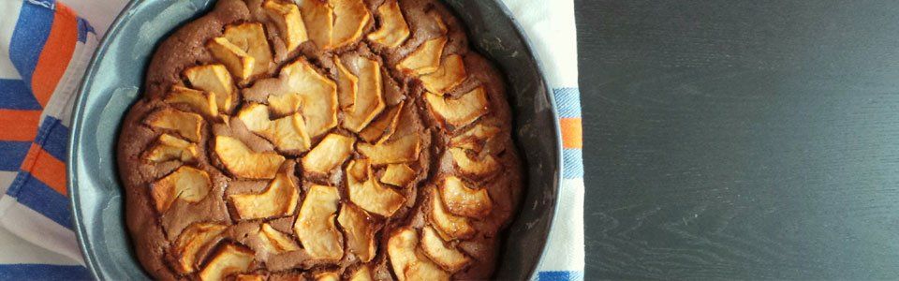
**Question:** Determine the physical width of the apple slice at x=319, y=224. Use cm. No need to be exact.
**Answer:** 2

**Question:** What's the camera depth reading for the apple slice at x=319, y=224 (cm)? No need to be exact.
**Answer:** 58

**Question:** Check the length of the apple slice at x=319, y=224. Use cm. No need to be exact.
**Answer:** 4

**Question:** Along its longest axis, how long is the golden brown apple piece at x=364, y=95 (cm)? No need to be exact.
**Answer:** 4

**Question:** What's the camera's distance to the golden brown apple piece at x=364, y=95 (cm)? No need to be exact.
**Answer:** 59

